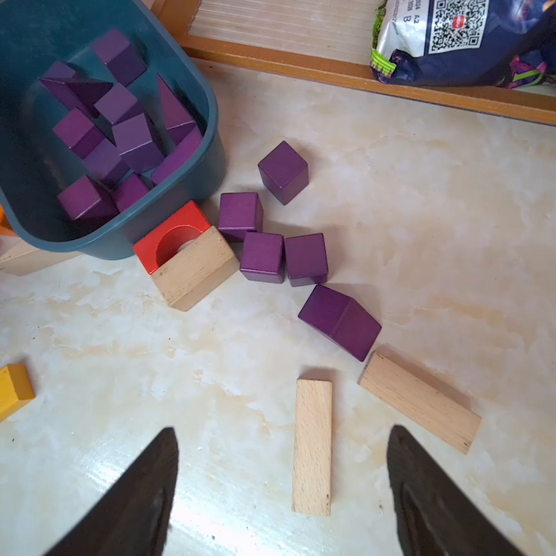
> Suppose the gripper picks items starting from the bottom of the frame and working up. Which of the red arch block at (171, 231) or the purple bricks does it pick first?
the purple bricks
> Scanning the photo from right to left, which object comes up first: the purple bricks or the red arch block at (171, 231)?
the purple bricks
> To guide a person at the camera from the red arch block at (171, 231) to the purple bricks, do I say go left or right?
right
